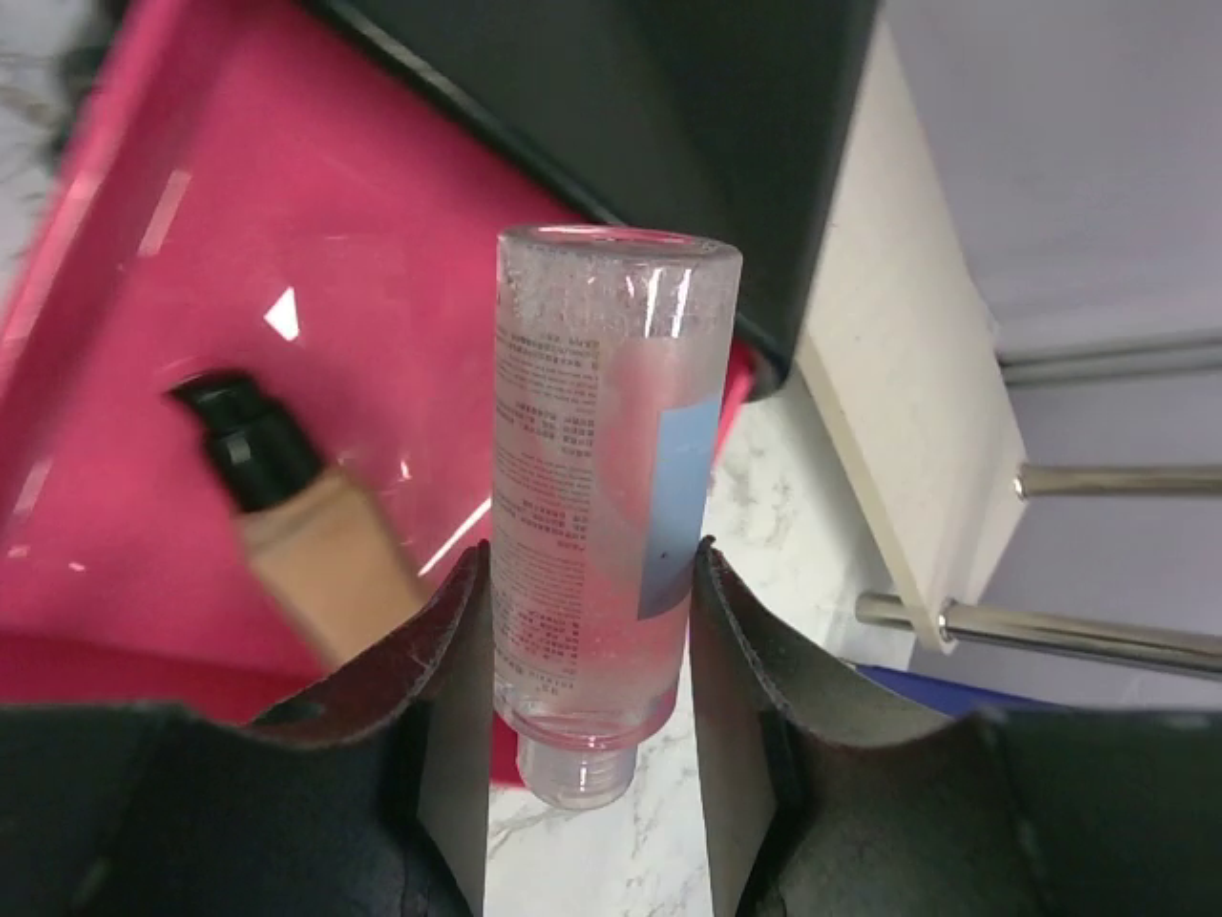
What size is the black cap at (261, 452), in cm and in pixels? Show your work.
True size: about 3.2 cm
Edges: (208, 373), (291, 497)
Apparent size = sqrt((291 - 208)^2 + (497 - 373)^2) = 149 px
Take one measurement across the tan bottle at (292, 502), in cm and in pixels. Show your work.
True size: about 2.6 cm
Edges: (240, 539), (340, 469)
Apparent size = sqrt((340 - 240)^2 + (539 - 469)^2) = 122 px
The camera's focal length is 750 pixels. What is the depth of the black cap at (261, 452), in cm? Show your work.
Depth = focal length * true size / apparent size = 750 * 3.2 / 149 = 16.1 cm
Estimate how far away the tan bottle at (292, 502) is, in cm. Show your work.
Depth = focal length * true size / apparent size = 750 * 2.6 / 122 = 16.0 cm
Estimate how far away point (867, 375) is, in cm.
45.2
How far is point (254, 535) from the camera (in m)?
0.165
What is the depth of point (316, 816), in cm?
5.2
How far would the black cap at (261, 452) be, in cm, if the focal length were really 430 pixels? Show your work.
Depth = focal length * true size / apparent size = 430 * 3.2 / 149 = 9.2 cm
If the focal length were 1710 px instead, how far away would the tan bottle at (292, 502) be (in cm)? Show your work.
Depth = focal length * true size / apparent size = 1710 * 2.6 / 122 = 36.4 cm
